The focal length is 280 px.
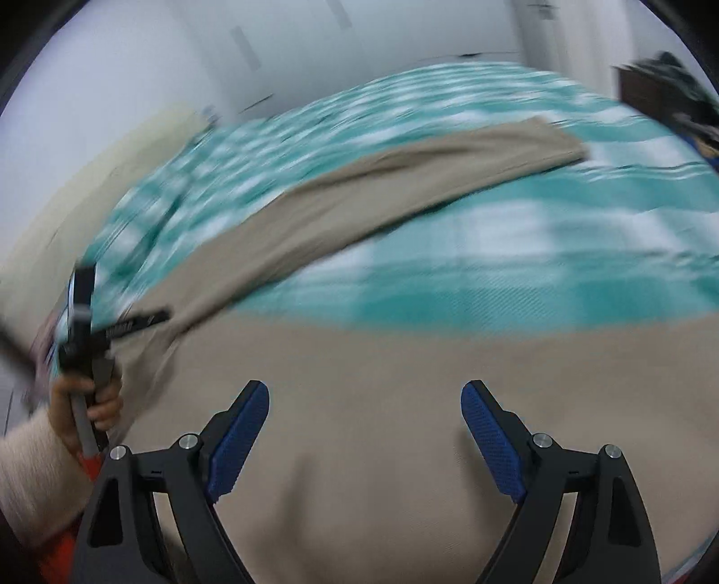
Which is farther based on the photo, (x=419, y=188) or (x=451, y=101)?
(x=451, y=101)

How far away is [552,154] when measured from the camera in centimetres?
26.7

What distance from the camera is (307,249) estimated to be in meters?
0.291

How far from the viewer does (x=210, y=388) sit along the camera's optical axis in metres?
0.238

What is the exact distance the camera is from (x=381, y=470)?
14.6 cm

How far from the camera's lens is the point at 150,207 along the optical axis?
0.678 m

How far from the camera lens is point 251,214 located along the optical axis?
1.450 ft

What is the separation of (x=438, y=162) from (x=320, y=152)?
0.306 meters

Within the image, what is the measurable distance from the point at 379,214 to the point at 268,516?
0.297 meters

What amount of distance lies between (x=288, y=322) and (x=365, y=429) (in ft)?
0.417

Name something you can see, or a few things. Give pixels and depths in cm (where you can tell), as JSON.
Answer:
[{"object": "pale fuzzy sleeve", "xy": [32, 476]}, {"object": "checked cover", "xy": [539, 251], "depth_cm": 20.3}, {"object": "pants", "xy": [404, 359], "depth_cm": 19.1}]

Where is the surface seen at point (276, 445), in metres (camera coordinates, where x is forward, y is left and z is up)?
(0.179, 0.064, -0.101)

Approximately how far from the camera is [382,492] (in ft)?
0.439

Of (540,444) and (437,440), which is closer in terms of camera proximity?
(540,444)

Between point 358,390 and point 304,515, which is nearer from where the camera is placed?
point 304,515

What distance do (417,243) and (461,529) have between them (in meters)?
0.238

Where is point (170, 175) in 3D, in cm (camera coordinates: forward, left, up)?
(79.6, 75.6, 51.9)

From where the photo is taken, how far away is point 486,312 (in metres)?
0.190
